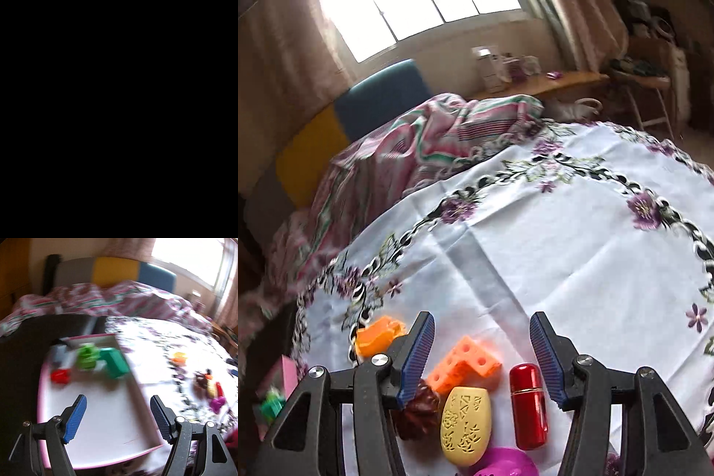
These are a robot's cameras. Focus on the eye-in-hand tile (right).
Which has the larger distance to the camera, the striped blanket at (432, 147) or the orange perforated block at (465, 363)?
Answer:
I'd go with the striped blanket.
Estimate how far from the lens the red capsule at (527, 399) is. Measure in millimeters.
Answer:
Maybe 130 mm.
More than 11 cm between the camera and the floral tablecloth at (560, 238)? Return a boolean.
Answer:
True
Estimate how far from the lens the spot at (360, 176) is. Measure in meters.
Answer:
Close to 0.510 m.
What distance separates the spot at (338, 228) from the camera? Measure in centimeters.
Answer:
57.3 cm, roughly.
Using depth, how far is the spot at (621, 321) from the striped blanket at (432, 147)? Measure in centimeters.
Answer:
Around 45.7 cm.
